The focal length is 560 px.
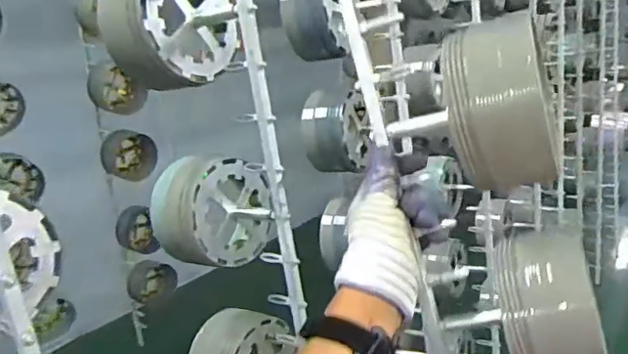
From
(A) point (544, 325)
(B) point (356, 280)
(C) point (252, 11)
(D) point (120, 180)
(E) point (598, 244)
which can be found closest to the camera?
(A) point (544, 325)

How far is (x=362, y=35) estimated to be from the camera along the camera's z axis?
507mm

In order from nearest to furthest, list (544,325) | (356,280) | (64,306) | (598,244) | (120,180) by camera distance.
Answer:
(544,325), (356,280), (64,306), (120,180), (598,244)

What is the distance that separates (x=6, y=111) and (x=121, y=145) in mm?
286

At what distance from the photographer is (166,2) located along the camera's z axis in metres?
0.634

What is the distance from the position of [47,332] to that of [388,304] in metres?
1.465

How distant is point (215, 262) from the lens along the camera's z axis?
0.691 metres

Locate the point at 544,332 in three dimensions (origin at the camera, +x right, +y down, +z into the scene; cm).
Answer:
(18.0, 12.1, 40.8)

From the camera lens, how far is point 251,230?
0.737m

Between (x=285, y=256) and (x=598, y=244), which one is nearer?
(x=285, y=256)

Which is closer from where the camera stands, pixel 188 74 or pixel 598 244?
pixel 188 74

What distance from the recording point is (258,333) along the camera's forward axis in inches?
28.90

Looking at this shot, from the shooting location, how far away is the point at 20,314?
43.4 cm

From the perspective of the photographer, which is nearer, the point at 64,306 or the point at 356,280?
the point at 356,280

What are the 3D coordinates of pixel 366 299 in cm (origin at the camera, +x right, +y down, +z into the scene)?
(4.5, 10.2, 45.4)

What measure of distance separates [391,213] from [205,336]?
14.70 inches

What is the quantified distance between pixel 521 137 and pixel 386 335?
7.48 inches

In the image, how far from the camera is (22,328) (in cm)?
43.6

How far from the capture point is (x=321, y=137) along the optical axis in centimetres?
89.5

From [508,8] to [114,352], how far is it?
1.649 meters

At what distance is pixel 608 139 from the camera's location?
6.954 feet

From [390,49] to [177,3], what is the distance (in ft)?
1.108

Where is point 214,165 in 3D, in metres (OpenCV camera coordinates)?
(-0.111, -0.011, 0.679)
